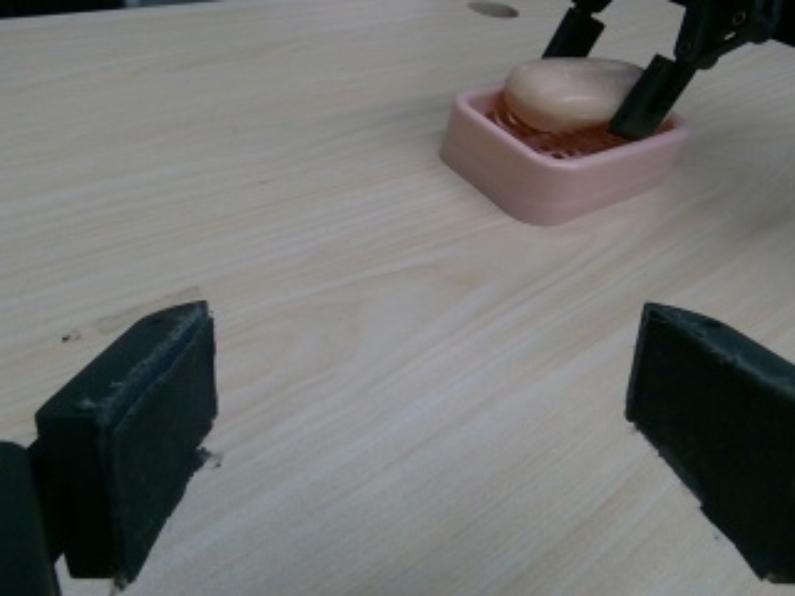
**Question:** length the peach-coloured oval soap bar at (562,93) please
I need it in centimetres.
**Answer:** 6.0 centimetres

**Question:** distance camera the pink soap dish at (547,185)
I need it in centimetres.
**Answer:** 25.6 centimetres

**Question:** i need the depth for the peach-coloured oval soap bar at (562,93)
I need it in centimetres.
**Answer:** 27.0 centimetres

